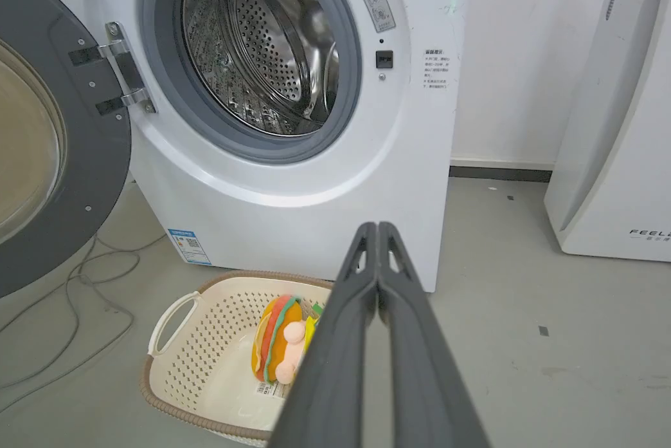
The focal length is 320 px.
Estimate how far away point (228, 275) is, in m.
0.57
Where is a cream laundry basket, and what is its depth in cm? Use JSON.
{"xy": [202, 387], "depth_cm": 54.6}
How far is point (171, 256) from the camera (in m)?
0.85
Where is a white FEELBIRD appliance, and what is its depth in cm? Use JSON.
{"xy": [665, 191], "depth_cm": 59.5}
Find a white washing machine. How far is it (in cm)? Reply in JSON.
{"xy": [265, 91], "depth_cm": 85.8}
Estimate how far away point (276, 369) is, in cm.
52.2
